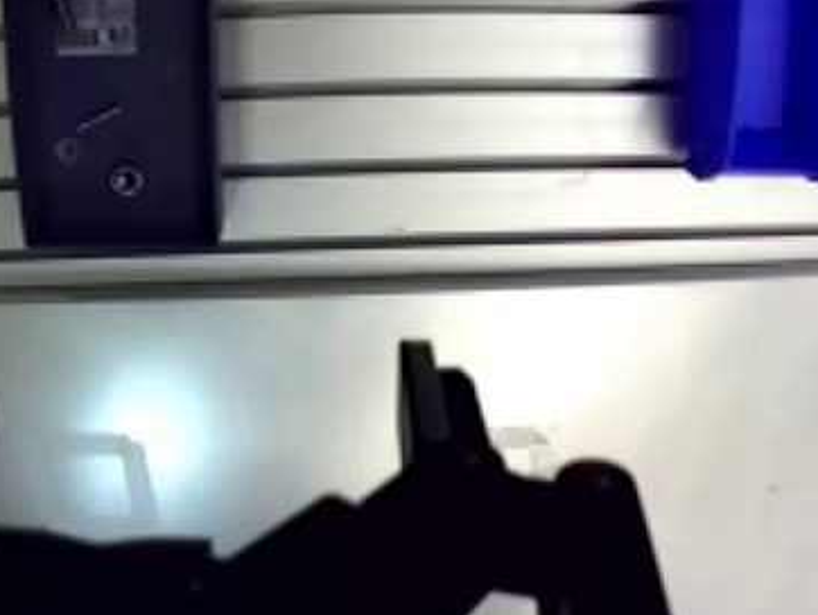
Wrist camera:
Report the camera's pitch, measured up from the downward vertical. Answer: 24°
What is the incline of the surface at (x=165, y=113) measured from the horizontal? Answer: 1°
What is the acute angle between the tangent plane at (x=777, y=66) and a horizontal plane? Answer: 1°
